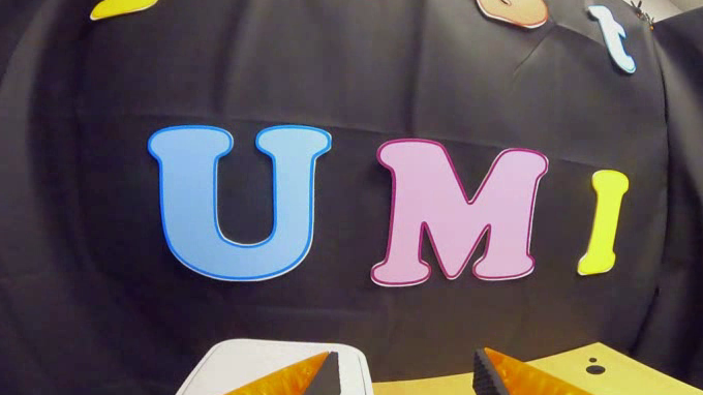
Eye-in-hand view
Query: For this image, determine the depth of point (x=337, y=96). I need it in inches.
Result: 22.9
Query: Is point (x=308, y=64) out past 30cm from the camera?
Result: yep
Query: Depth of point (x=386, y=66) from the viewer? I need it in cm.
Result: 58.6
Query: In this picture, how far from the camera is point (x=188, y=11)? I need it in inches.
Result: 21.3
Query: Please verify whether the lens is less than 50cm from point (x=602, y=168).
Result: nope
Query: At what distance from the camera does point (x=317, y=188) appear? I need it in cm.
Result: 58.7
